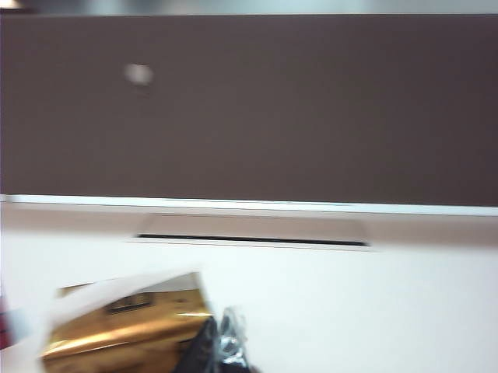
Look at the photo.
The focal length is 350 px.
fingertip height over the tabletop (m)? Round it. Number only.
0.20
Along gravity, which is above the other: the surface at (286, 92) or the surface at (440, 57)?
surface at (440, 57)
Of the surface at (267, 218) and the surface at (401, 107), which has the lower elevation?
surface at (267, 218)
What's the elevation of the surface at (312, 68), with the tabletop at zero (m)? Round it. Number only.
0.26
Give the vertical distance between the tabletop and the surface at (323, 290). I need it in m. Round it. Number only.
0.00
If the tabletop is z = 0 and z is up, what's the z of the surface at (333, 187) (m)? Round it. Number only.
0.05
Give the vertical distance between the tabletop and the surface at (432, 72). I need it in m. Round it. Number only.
0.25
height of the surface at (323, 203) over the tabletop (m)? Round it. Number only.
0.02
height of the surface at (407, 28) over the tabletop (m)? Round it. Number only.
0.32
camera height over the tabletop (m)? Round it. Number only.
0.26
